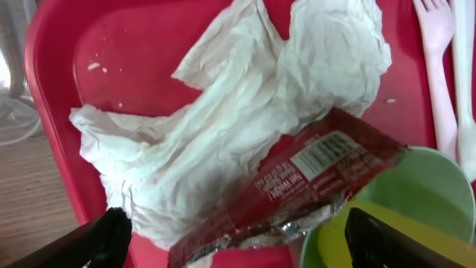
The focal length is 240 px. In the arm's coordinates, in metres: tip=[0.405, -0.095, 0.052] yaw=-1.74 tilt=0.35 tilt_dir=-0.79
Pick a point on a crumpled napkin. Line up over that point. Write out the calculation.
Crumpled napkin: pixel (245, 104)
Spot straight below the gripper: (218, 175)
Error right in the picture ≈ 0.014 m
Error up in the picture ≈ 0.044 m
Picture right, in the arm's axes = (cos(yaw), sin(yaw)) = (cos(-1.74), sin(-1.74)) = (-0.168, -0.986)
Picture up, in the arm's axes = (-sin(yaw), cos(yaw)) = (0.986, -0.168)
Move = error right * picture right + error up * picture up = 0.014 * (-0.168, -0.986) + 0.044 * (0.986, -0.168) = (0.041, -0.021) m
New position = tip + move = (0.405, -0.095) + (0.041, -0.021) = (0.446, -0.116) m
Length of the move = sqrt(0.041^2 + (-0.021)^2) = 0.046 m
Lined up before the move (within 0.02 m)? 0.046 >= 0.02, so no
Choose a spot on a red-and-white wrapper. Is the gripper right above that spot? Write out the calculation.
Red-and-white wrapper: pixel (312, 171)
Spot straight below the gripper: (218, 175)
Error right in the picture ≈ 0.040 m
Error up in the picture ≈ 0.013 m
Picture right, in the arm's axes = (cos(yaw), sin(yaw)) = (cos(-1.74), sin(-1.74)) = (-0.168, -0.986)
Picture up, in the arm's axes = (-sin(yaw), cos(yaw)) = (0.986, -0.168)
Move = error right * picture right + error up * picture up = 0.040 * (-0.168, -0.986) + 0.013 * (0.986, -0.168) = (0.006, -0.042) m
New position = tip + move = (0.405, -0.095) + (0.006, -0.042) = (0.411, -0.137) m
Length of the move = sqrt(0.006^2 + (-0.042)^2) = 0.042 m
Lined up (within 0.02 m)? 0.042 >= 0.02, so no
